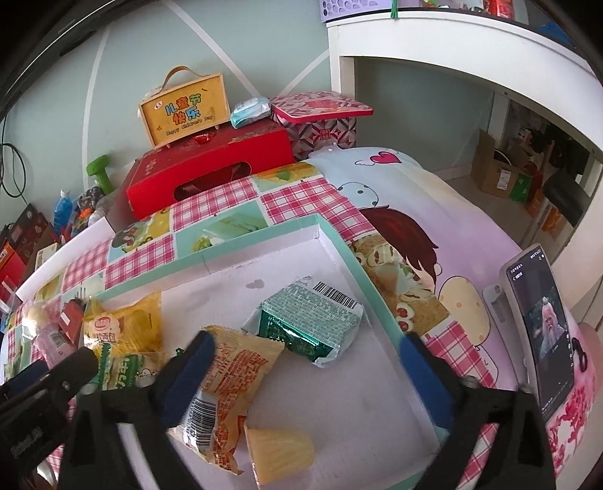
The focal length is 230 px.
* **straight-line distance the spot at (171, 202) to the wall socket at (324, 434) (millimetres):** No wall socket in view.
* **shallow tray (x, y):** (371, 290)
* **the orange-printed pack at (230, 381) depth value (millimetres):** 118
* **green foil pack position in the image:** (312, 322)
